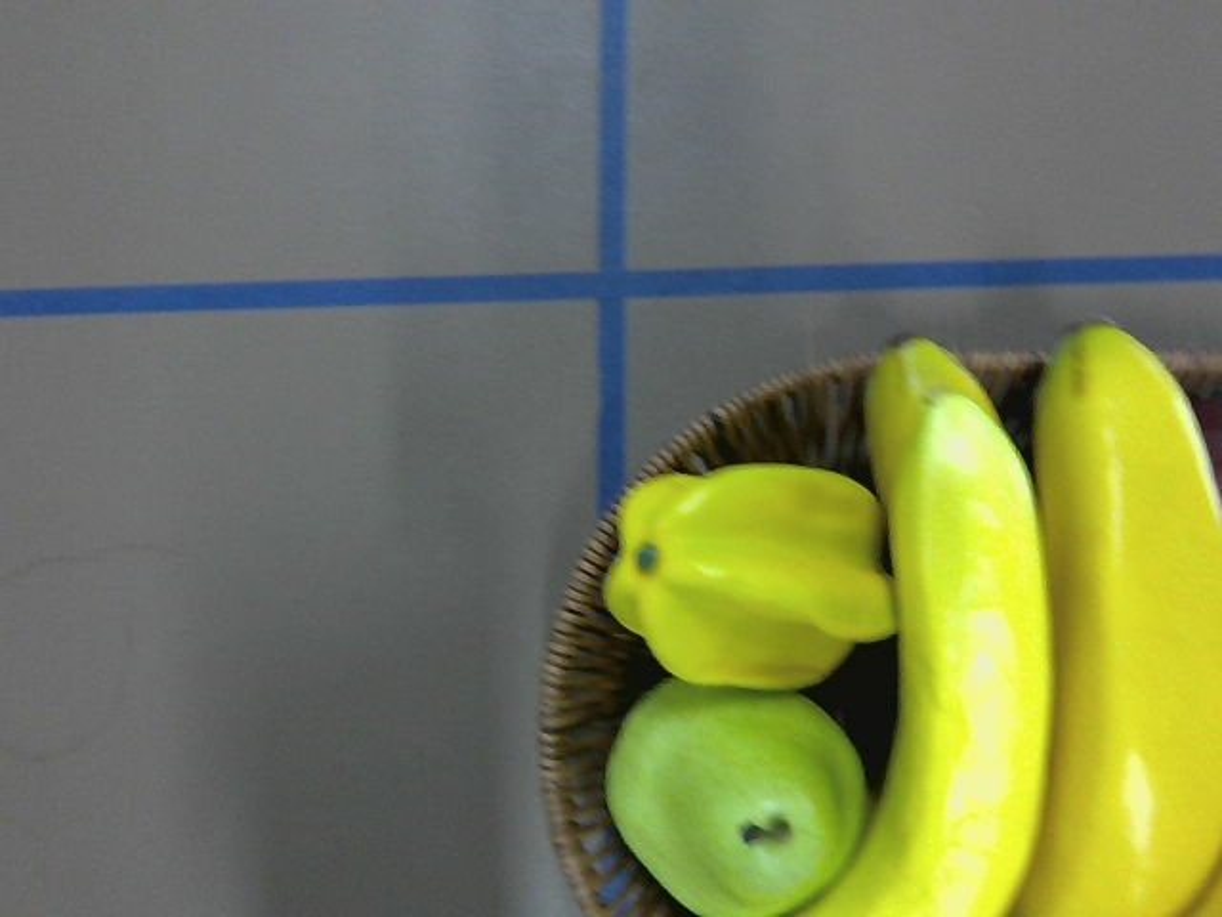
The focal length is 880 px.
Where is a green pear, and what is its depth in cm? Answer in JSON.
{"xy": [737, 805], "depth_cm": 22.9}
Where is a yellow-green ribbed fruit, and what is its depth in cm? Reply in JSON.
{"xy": [753, 575], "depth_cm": 22.9}
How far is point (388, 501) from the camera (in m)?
0.32
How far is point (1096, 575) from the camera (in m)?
0.22
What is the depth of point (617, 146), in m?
0.33
